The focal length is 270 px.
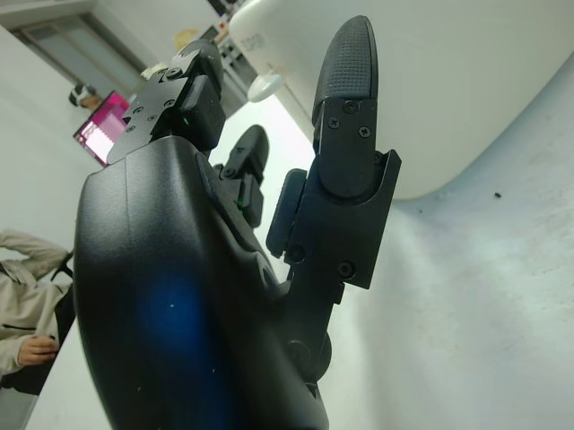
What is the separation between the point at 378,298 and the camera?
0.17 metres

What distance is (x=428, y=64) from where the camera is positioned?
14.5 cm

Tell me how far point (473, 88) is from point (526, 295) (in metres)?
0.12

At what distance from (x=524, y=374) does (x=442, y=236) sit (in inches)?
2.98

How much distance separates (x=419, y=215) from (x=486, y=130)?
0.07 m

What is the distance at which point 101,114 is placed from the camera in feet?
3.80

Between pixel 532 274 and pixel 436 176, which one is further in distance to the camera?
pixel 436 176

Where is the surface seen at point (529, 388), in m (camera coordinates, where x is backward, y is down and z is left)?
(-0.102, 0.072, -0.100)

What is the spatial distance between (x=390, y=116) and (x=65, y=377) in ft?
1.72

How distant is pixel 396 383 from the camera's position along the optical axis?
0.13 m

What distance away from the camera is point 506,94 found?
15.9 centimetres

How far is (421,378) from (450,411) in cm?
1.6

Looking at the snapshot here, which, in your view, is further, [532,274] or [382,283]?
[382,283]

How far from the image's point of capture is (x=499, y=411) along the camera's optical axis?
0.10 m

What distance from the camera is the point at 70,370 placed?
0.38 metres

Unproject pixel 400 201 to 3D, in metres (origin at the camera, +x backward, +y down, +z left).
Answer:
(-0.196, -0.005, -0.089)

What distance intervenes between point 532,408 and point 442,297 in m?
0.05

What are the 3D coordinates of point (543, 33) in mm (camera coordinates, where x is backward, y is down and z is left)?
(-149, -102, -155)

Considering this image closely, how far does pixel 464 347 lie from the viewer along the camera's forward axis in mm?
124

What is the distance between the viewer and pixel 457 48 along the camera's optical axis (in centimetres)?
14.4
